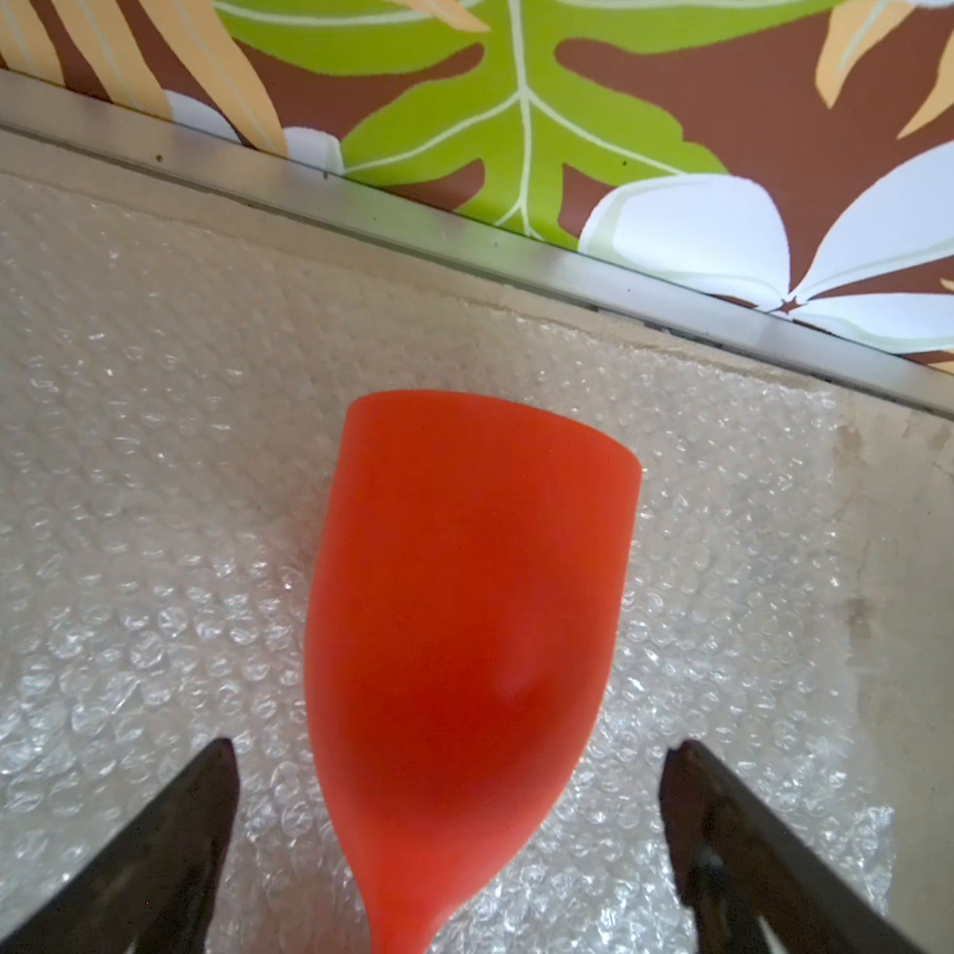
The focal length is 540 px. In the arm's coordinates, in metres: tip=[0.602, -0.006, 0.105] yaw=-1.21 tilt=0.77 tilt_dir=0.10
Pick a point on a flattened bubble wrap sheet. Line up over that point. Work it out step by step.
Flattened bubble wrap sheet: at (28, 537)
Spot straight below the gripper: (447, 764)
Error right in the picture ~ -0.110 m
Error up in the picture ~ 0.047 m
Picture right, in the arm's axes = (cos(yaw), sin(yaw)) = (cos(-1.21), sin(-1.21)) = (0.353, -0.936)
Picture up, in the arm's axes = (-sin(yaw), cos(yaw)) = (0.936, 0.353)
Move = error right * picture right + error up * picture up = -0.110 * (0.353, -0.936) + 0.047 * (0.936, 0.353) = (0.005, 0.120) m
Target = tip + move = (0.602, -0.006) + (0.005, 0.120) = (0.607, 0.114) m
Distance to move = sqrt(0.005**2 + 0.120**2) = 0.120 m
Lined up before moving (within 0.02 m)? 0.120 >= 0.02, so no
